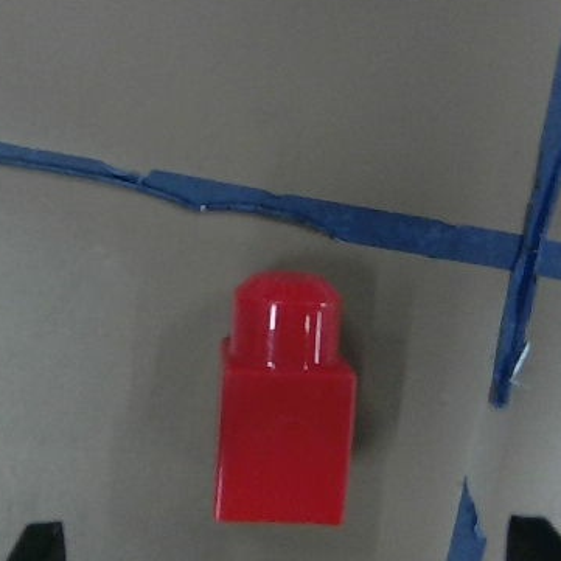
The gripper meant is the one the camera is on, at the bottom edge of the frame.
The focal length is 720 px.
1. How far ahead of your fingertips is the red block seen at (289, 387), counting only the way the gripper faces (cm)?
0.9 cm
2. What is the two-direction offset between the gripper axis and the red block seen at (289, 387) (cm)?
Right: 0.2 cm; up: 3.2 cm
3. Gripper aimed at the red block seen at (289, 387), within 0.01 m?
No
